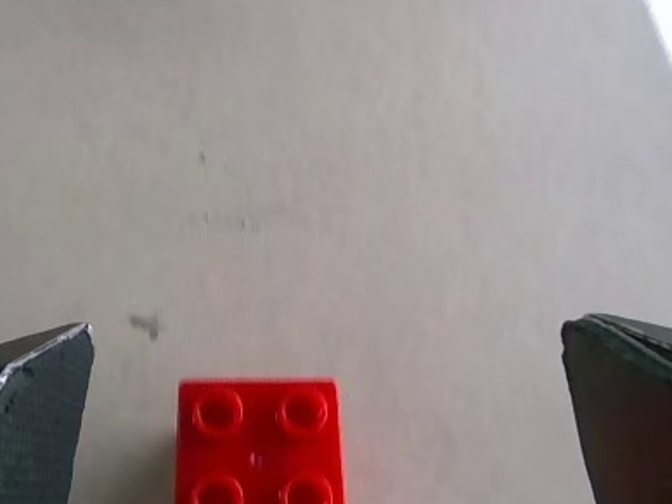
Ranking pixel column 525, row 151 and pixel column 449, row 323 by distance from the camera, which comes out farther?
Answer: Between pixel column 525, row 151 and pixel column 449, row 323, the object deeper in the scene is pixel column 525, row 151.
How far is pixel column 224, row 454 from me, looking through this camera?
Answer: Pixel column 224, row 454 appears at a camera distance of 11.2cm.
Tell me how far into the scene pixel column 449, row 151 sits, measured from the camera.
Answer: Pixel column 449, row 151 sits 18.6cm from the camera.
